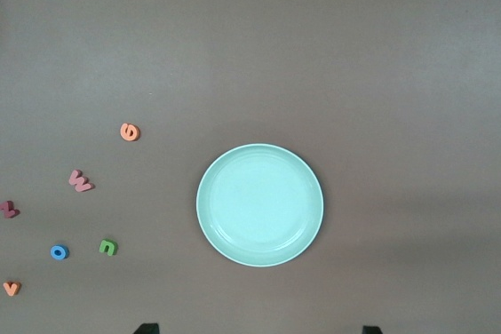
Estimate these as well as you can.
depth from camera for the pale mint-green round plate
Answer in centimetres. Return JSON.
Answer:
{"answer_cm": 55.4}
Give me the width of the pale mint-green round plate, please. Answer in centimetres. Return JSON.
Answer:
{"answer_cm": 19.7}
